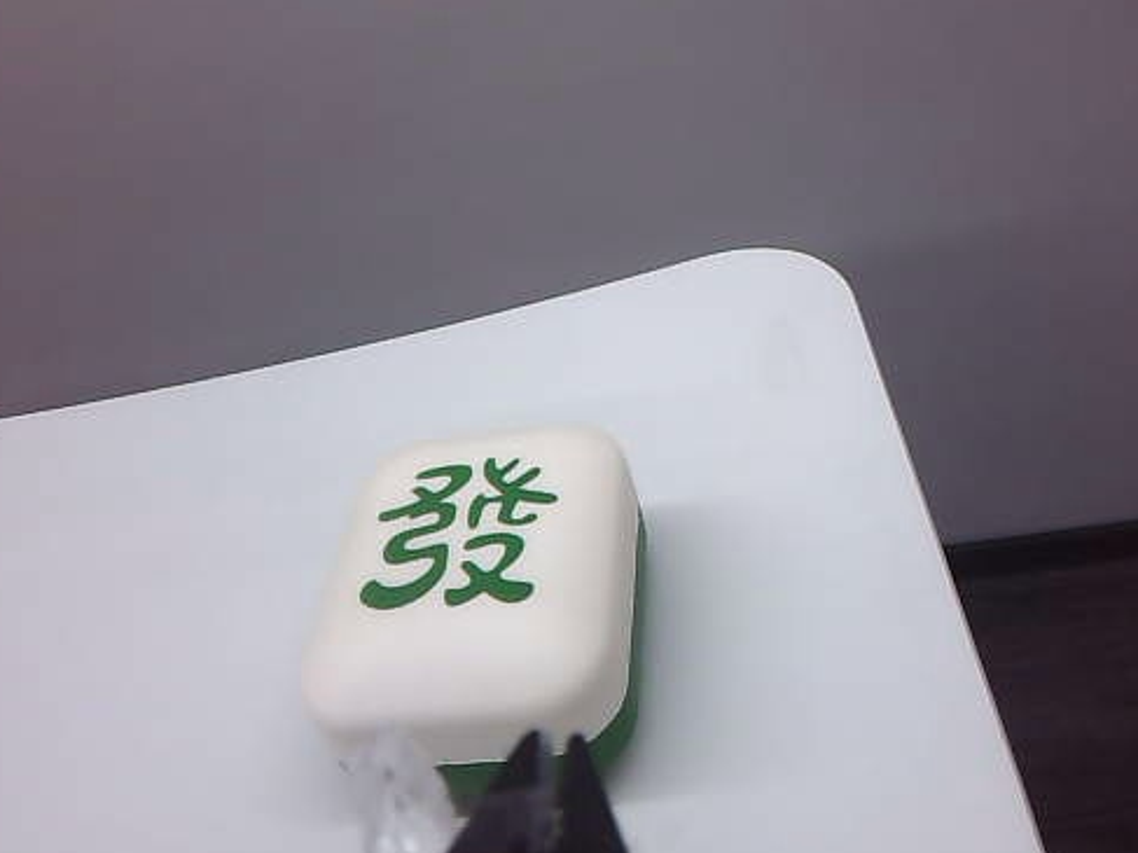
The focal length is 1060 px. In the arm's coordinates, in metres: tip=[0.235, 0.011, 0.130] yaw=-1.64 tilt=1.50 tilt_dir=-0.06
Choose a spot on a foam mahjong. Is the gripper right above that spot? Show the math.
Foam mahjong: pixel (475, 592)
Going straight down, the gripper lands: below the picture
Error right in the picture ≈ -0.065 m
Error up in the picture ≈ 0.134 m
Picture right, in the arm's axes = (cos(yaw), sin(yaw)) = (cos(-1.64), sin(-1.64)) = (-0.069, -0.998)
Picture up, in the arm's axes = (-sin(yaw), cos(yaw)) = (0.998, -0.069)
Move = error right × picture right + error up × picture up = -0.065 × (-0.069, -0.998) + 0.134 × (0.998, -0.069) = (0.138, 0.056) m
Goal = tip + move = (0.235, 0.011) + (0.138, 0.056) = (0.373, 0.067) m
Distance to move = √(0.138² + 0.056²) = 0.149 m
Lined up (within 0.02 m)? 0.149 ≥ 0.02, so no
